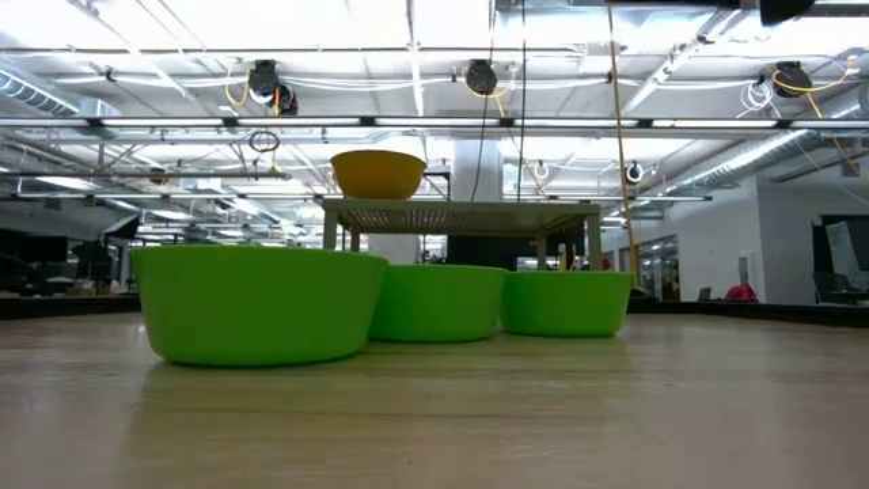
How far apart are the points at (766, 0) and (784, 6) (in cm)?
0.7
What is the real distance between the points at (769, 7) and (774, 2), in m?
0.002
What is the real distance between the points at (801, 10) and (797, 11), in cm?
0.1
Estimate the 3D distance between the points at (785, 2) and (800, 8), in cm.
0.8
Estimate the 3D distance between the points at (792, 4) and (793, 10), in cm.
0.4
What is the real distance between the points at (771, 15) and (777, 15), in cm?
0.2
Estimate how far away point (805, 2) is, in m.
0.181
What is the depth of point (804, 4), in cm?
18.3
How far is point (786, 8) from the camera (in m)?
0.185
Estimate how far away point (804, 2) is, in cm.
18.1
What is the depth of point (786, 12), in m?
0.188
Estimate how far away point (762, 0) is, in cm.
18.7
